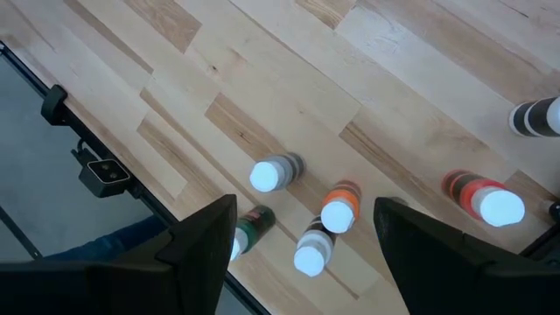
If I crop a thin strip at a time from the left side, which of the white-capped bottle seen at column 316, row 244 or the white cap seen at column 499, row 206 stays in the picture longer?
The white cap

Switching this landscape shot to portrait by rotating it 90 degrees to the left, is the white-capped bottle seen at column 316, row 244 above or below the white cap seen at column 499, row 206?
Below

